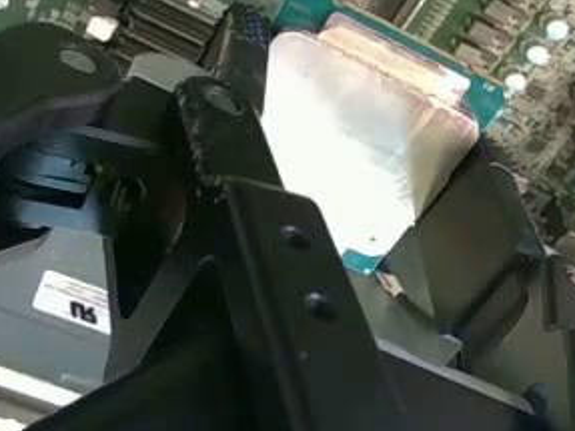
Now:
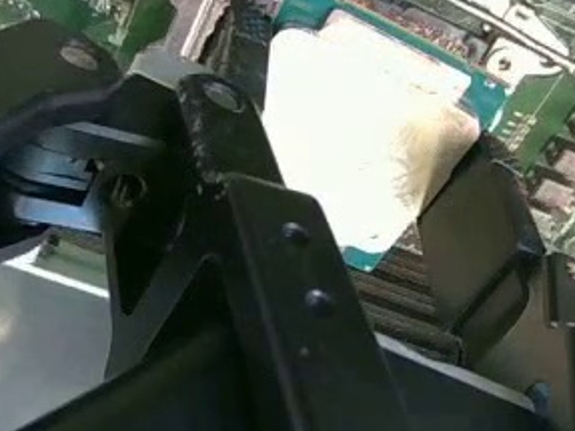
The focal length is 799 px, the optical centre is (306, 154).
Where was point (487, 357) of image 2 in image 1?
on the gripper
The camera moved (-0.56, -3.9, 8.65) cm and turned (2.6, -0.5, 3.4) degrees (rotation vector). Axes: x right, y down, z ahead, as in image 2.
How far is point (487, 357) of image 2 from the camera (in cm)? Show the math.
Same point in image 1: it moves with the camera, so can't triangulate
Estimated depth: about 11.6 cm
